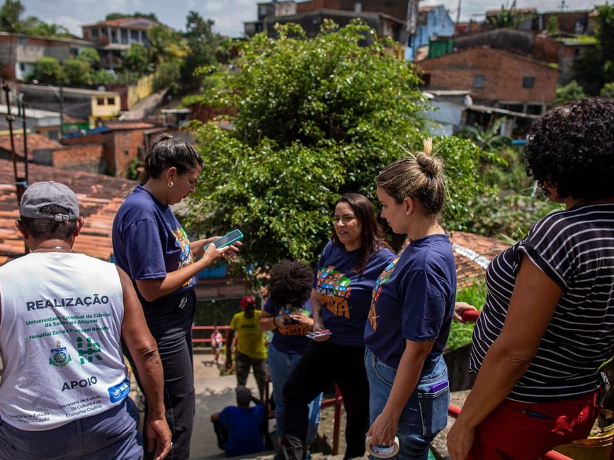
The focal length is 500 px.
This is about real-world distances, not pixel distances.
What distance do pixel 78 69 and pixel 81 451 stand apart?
48.8 meters

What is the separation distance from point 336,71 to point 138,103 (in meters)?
42.2

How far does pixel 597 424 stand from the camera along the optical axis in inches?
107

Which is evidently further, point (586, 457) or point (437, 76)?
point (437, 76)

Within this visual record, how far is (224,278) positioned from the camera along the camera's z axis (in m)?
15.5

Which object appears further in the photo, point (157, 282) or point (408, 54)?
point (408, 54)

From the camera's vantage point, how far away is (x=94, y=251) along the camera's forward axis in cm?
663

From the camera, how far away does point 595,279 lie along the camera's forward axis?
1.43 meters

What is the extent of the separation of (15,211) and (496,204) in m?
12.5

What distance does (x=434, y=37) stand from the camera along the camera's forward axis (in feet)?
147

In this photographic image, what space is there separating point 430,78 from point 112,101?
2518cm

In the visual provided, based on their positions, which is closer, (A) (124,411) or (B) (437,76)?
(A) (124,411)

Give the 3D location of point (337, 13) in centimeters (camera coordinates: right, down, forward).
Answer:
(177, -1261, 2896)

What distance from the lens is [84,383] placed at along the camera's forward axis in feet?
6.33

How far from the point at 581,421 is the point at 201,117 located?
26079 mm

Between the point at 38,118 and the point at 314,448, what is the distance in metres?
32.1

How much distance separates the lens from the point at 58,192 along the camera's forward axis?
2.02 m

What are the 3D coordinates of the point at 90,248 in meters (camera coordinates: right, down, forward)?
(-2.96, 0.25, 6.74)

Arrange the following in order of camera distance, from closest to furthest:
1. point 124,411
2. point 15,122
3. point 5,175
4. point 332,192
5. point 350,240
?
point 124,411 < point 350,240 < point 332,192 < point 5,175 < point 15,122

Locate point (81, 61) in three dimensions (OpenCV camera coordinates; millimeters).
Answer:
(-20712, -15474, 45376)

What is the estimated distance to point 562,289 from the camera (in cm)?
143

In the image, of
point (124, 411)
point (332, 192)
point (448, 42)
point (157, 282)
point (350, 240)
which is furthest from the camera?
point (448, 42)

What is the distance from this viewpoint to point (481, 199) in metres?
15.0
